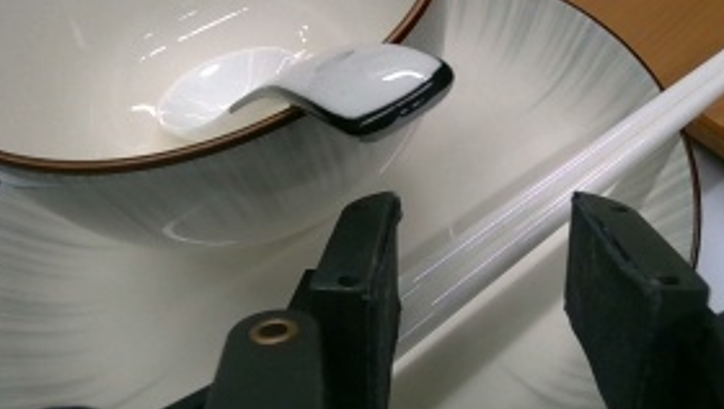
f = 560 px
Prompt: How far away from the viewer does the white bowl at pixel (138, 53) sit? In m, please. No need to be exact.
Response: 0.16 m.

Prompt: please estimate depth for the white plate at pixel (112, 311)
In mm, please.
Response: 156 mm.

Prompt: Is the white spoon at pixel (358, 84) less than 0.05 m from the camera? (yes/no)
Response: No.

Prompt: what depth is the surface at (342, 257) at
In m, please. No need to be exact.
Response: 0.08 m.

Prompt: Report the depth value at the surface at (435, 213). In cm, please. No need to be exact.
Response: 16 cm.

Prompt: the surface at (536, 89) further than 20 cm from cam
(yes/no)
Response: No.

